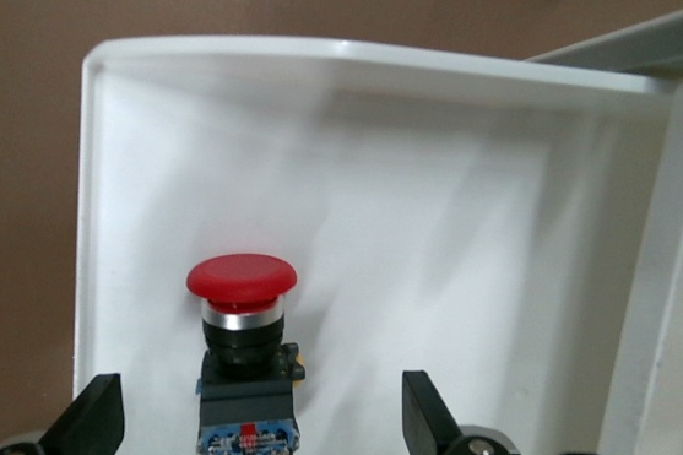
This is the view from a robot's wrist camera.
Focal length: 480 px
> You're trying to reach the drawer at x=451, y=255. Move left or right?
right
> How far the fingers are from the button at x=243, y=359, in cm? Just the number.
1.0
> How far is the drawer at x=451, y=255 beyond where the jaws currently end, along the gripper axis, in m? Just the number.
0.038
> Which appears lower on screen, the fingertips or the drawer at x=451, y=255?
the fingertips
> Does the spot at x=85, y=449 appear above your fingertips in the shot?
no
